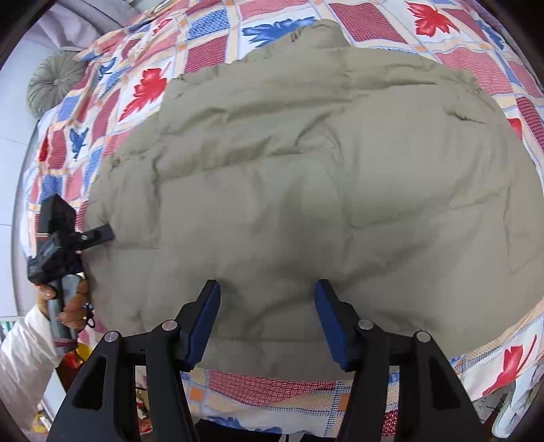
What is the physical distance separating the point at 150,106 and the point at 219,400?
0.467 metres

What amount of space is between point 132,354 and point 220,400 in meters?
0.172

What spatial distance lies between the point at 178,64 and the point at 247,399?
1.777 feet

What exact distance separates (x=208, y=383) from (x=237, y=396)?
1.43 inches

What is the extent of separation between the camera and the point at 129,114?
312 millimetres

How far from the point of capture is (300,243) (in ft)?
0.423

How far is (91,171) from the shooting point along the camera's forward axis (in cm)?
31.3

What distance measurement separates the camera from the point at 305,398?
0.466ft

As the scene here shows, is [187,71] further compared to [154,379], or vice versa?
[187,71]

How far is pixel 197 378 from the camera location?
0.593ft

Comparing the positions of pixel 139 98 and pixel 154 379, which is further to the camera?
pixel 139 98

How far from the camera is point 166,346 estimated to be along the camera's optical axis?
6.1cm

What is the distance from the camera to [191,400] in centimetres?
17.6

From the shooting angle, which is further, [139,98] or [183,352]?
[139,98]

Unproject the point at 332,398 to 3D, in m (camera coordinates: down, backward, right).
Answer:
(0.146, -0.134, 0.058)

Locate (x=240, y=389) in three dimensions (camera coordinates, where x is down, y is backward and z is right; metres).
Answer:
(0.155, -0.162, -0.026)

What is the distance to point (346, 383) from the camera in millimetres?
136
